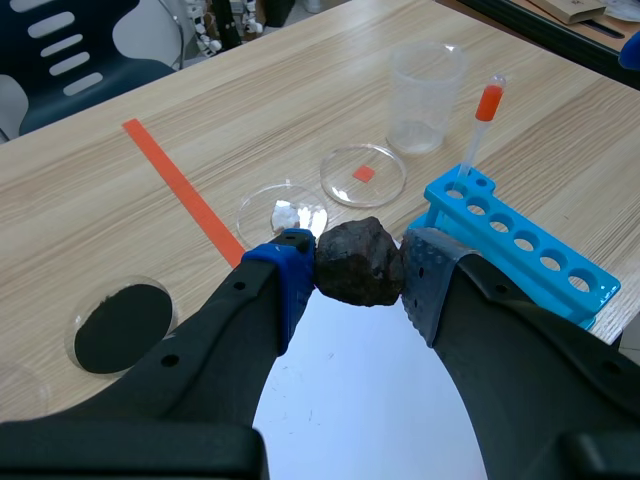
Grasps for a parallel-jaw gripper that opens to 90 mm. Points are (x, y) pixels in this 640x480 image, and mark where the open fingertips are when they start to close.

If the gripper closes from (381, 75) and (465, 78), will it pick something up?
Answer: Yes

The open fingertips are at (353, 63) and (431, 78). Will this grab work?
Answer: No

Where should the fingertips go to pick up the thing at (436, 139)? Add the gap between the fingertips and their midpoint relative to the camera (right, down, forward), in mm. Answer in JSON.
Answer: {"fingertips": [[381, 80], [467, 91]], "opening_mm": 90, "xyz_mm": [105, -169, 410]}

